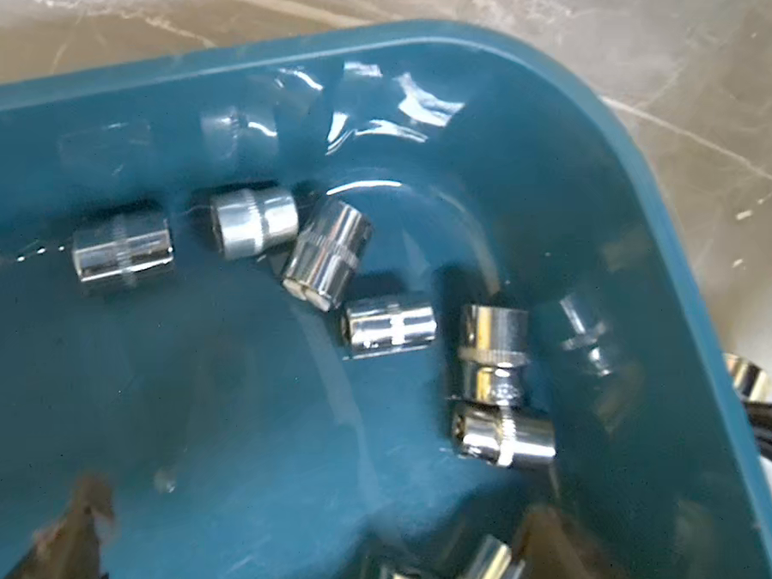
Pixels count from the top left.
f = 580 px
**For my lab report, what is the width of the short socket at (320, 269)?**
0.019 meters

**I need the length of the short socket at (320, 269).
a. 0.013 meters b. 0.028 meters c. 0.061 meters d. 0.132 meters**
b.

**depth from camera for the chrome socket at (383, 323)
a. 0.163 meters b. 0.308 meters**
a.

